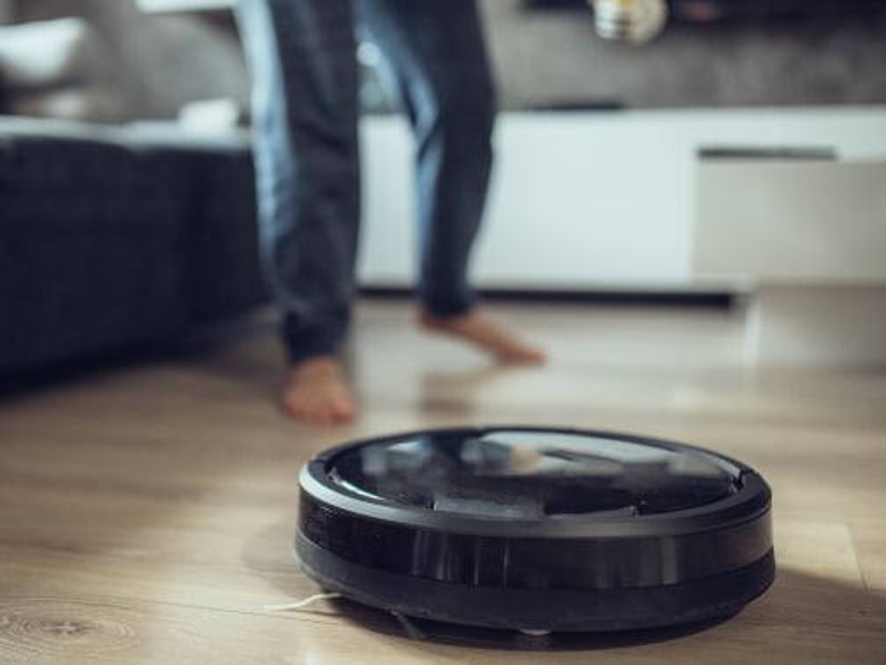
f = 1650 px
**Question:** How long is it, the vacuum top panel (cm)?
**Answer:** 30.1

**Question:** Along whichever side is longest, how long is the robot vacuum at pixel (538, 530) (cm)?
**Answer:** 31.6

